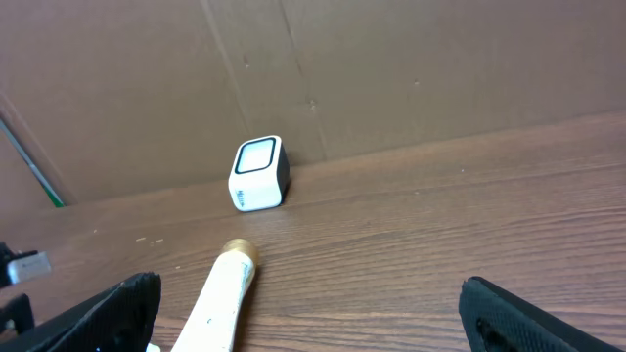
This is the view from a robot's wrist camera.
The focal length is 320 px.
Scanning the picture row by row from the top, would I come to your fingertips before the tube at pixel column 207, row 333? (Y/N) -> Y.
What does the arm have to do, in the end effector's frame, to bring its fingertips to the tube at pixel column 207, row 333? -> Left 9.5 cm, down 18.2 cm, forward 13.0 cm.
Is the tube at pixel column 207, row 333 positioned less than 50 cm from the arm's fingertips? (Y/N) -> Y.
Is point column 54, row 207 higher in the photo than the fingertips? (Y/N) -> Y.
